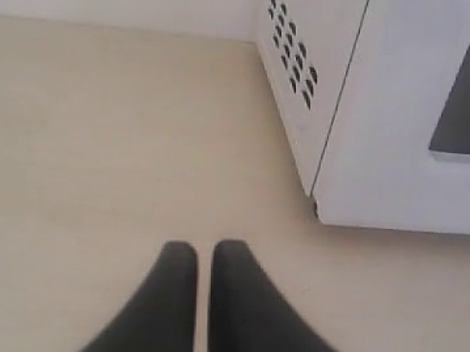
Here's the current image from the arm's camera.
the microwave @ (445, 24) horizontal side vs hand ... right
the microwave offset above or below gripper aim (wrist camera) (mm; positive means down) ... -13
